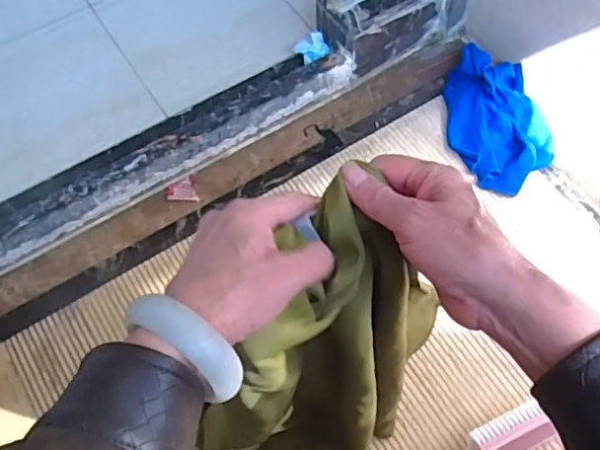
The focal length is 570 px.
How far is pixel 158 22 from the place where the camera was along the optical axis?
3.482ft

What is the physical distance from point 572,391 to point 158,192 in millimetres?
701

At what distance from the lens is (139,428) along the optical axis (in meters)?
0.242

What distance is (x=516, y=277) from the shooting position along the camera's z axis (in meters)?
0.273

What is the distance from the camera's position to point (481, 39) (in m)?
0.960

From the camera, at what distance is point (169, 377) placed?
256 mm

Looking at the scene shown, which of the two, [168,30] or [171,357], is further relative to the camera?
[168,30]

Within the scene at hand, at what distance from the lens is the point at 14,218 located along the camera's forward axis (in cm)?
76.3

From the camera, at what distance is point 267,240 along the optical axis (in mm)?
308

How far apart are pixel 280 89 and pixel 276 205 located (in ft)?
1.903

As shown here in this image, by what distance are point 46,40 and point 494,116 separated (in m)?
0.787

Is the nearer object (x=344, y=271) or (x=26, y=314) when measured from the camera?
(x=344, y=271)

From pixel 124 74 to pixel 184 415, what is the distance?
83.9cm

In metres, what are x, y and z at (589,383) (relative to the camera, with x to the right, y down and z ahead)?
(0.130, 0.071, 0.253)

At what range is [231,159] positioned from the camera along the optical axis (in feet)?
2.950

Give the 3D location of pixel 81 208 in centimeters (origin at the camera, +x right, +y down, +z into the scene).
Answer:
(-30.5, -2.2, 80.8)

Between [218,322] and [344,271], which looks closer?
[218,322]

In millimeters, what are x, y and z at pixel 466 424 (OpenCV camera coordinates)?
(200, 240, 677)

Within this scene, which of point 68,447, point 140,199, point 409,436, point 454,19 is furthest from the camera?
point 454,19

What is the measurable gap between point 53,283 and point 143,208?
161 millimetres

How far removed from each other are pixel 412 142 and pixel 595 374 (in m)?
0.656

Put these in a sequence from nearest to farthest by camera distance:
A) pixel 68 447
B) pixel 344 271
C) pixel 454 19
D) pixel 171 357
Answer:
pixel 68 447, pixel 171 357, pixel 344 271, pixel 454 19

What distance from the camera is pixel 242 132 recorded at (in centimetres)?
89.0
